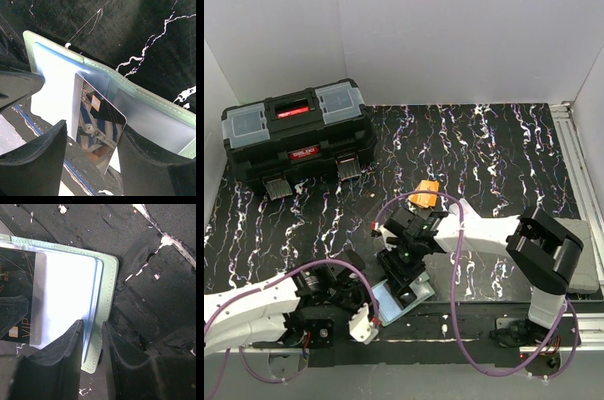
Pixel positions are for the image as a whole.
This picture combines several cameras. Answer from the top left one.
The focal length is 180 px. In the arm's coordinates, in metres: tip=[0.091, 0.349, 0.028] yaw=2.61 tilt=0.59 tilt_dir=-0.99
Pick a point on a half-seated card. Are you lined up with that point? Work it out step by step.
Half-seated card: at (99, 116)
Going straight down, the gripper lands at: (91, 122)
Gap right in the image ~ 0.010 m
Gap up in the image ~ 0.014 m
Image right, in the arm's axes = (cos(yaw), sin(yaw)) = (cos(2.61), sin(2.61)) = (-0.862, 0.507)
Image up, in the arm's axes = (-sin(yaw), cos(yaw)) = (-0.507, -0.862)
Move = gap right * image right + gap up * image up = 0.010 * (-0.862, 0.507) + 0.014 * (-0.507, -0.862) = (-0.016, -0.007) m
Goal = tip + move = (0.091, 0.349) + (-0.016, -0.007) = (0.075, 0.342) m
Length of the move = sqrt((-0.016)**2 + (-0.007)**2) = 0.017 m
Lined up (within 0.02 m)? 0.017 < 0.02, so yes
